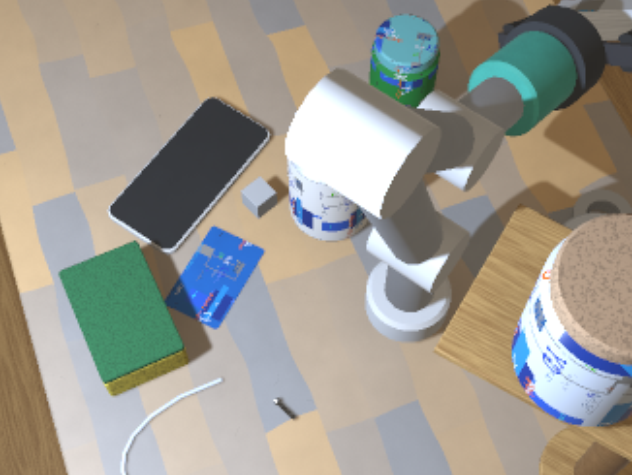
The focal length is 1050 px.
the jar at pixel (x=406, y=59) camera distance ... 0.899 m
depth of the sponge at pixel (x=123, y=318) ... 0.864 m
the point at (x=367, y=109) depth ... 0.517 m
farther from viewpoint the point at (x=547, y=444) vs the point at (x=536, y=382) ... The point at (x=547, y=444)
less depth (the point at (x=520, y=74) vs the point at (x=590, y=413)) ... The point at (x=590, y=413)
the point at (x=66, y=262) z-depth ... 0.931 m
depth reading for the point at (x=251, y=140) ... 0.978 m
